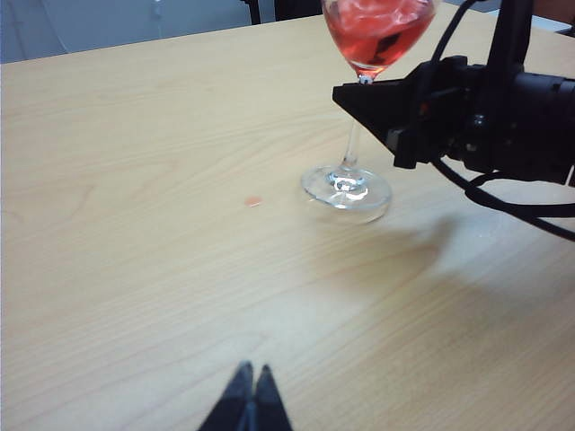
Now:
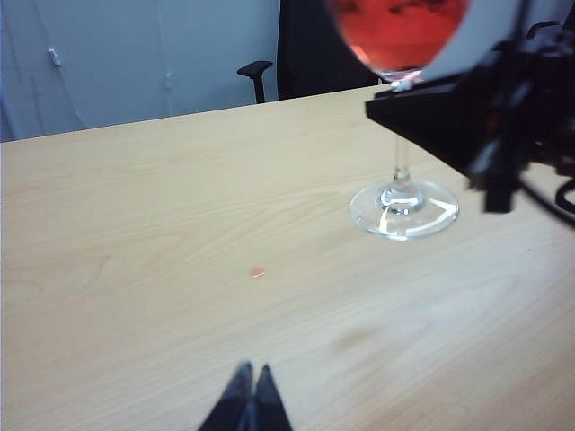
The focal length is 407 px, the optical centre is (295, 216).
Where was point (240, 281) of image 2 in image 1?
[235, 211]
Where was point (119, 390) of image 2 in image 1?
[108, 320]
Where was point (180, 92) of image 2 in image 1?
[170, 19]
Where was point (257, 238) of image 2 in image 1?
[253, 166]
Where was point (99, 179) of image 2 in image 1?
[81, 105]
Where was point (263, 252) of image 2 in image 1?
[260, 181]
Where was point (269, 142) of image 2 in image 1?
[266, 66]
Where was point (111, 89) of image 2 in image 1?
[96, 16]
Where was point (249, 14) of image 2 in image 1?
out of view
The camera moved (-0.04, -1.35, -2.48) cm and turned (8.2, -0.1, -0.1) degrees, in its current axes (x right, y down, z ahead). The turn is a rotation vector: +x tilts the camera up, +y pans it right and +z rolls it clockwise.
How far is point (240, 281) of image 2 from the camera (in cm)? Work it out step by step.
Same point in image 1: (235, 211)
Lens distortion: small
Corrected for the turn = (235, 211) rotated by (-8.2, 0.1, 0.1) degrees = (235, 269)
Shift in y = 269 - 281 = -12 px
Pixels from centre = 269 - 216 = 53 px
Depth = (focal length × move down - pixels from centre × move ahead) / shift = (407 × (-1.35) - 53 × (-2.48)) / (-12) = (-549.45 - (-131.44)) / (-12) = -418.01 / (-12) = 34.8 cm
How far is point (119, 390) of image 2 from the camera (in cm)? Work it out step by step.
Same point in image 1: (108, 320)
Lens distortion: small
Corrected for the turn = (108, 320) rotated by (-8.2, 0.1, 0.1) degrees = (100, 384)
Shift in x = 100 - 119 = -19 px
Pixels from centre = 100 - 295 = -195 px
Depth = (focal length × move right - pixels from centre × move ahead) / shift = (407 × (-0.04) - (-195) × (-2.48)) / (-19) = (-16.28 - 483.6) / (-19) = -499.88 / (-19) = 26.3 cm
